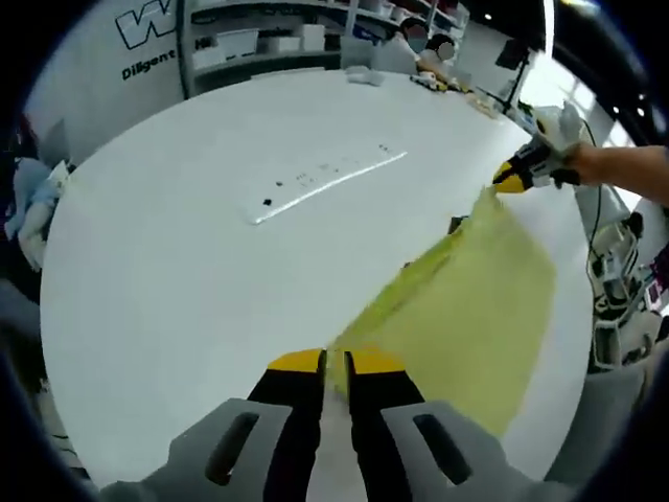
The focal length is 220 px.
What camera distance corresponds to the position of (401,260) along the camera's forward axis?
226 millimetres

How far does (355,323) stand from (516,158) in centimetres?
35.3

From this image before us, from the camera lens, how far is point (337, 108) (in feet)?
1.42

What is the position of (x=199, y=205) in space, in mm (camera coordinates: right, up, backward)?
(-171, 55, -229)

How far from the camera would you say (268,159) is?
0.949 feet

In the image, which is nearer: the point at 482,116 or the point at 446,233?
the point at 446,233

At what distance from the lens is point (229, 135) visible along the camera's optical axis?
0.32m

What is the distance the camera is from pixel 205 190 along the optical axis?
0.796 feet

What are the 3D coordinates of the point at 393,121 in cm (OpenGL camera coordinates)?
(12.3, 29.1, -43.3)

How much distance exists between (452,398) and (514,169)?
0.34m

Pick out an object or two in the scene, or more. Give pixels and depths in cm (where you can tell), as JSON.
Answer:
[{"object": "bare forearm", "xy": [625, 167]}, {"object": "yellow garment", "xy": [470, 314], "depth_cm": 19.6}]

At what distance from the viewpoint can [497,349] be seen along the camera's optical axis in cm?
17.7

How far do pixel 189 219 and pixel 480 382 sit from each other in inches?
14.15

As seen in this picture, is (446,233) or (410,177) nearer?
(446,233)

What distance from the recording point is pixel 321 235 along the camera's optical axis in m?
0.23

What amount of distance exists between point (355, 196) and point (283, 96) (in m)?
0.40

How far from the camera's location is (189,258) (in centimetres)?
19.1
